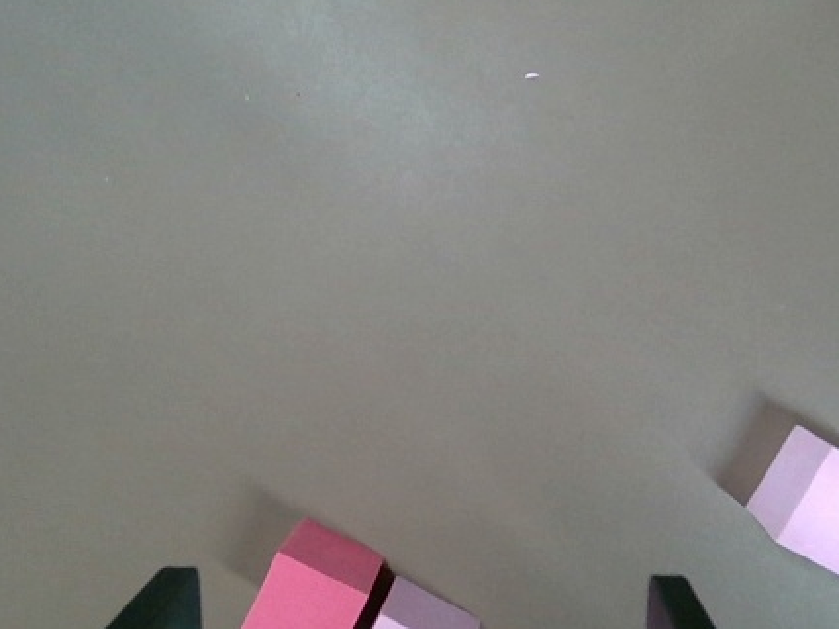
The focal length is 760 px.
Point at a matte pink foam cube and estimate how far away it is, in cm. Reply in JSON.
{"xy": [306, 608], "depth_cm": 44.5}
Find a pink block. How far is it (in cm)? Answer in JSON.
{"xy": [826, 504], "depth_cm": 42.3}
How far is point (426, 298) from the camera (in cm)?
48.7
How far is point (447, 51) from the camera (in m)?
0.474
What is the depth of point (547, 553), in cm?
49.6
